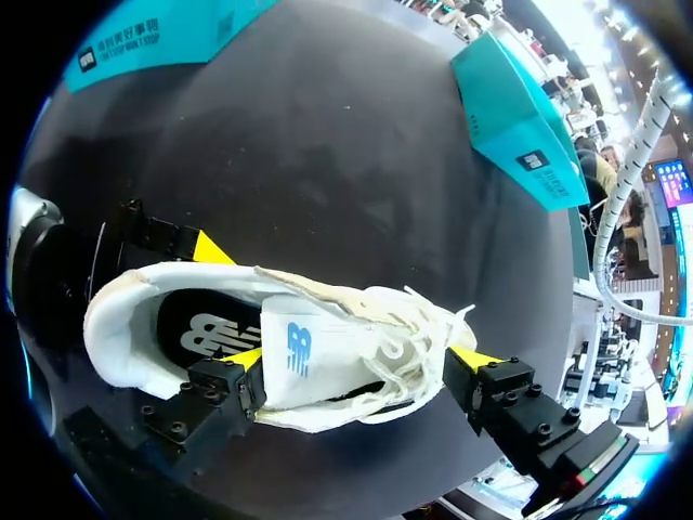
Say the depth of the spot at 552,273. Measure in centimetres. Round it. Around 44 cm.
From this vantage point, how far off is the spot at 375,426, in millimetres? Depth: 207 mm.
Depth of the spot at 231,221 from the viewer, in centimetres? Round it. Its depth is about 17 cm.
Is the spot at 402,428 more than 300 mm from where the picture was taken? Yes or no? no
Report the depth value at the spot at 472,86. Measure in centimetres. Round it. Estimated at 29 cm.
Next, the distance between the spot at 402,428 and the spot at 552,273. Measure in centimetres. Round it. About 52 cm, straight-line.
